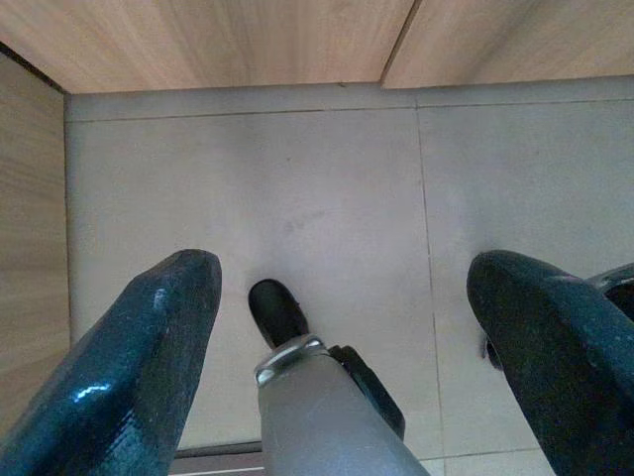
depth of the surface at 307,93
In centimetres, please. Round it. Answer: 67cm.
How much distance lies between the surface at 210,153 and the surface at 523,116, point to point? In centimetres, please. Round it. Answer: 53cm.
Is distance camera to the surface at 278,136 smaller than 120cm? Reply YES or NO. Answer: YES.
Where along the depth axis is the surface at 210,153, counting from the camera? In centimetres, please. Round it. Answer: 65cm.
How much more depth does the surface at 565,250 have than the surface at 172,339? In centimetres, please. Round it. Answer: 62cm.
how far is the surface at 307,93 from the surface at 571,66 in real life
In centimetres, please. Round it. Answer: 41cm.
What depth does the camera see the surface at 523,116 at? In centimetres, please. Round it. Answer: 69cm.
